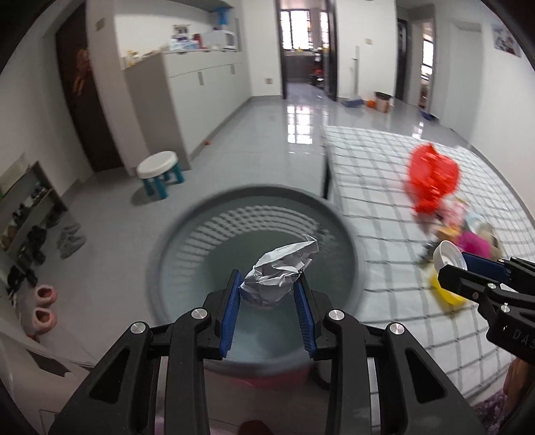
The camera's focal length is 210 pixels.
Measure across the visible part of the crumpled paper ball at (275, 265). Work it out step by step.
True size ~ 2.2 cm
Edge pixels: (262, 256), (294, 280)
Size in pixels = sqrt((294 - 262)**2 + (280 - 256)**2) = 40 px
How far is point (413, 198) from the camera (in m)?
0.308
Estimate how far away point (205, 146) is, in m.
1.598
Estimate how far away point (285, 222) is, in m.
0.349
